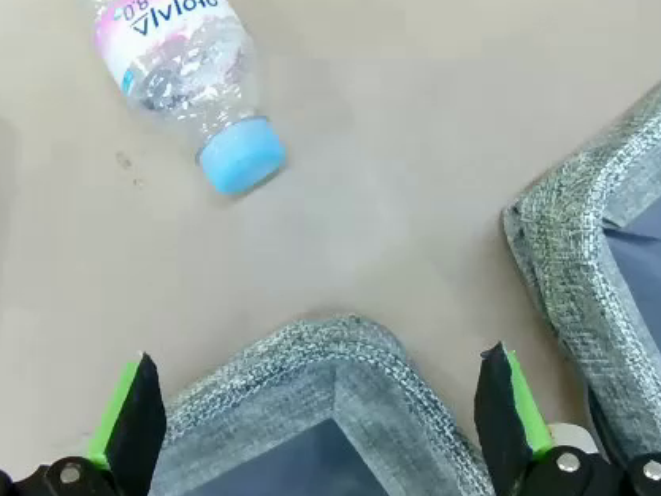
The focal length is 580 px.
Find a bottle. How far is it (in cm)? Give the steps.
Position in the image: (175, 45)
Opposite edges: (109, 71), (226, 0)
Size in pixels = √((226 - 109)² + (71 - 0)²) = 137 px
Real size ≈ 5.5 cm
Distance = focal length × real size / size in pixels = 580 × 5.5 / 137 = 23.3 cm
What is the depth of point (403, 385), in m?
0.147
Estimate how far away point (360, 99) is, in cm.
24.8
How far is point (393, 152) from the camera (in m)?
0.243
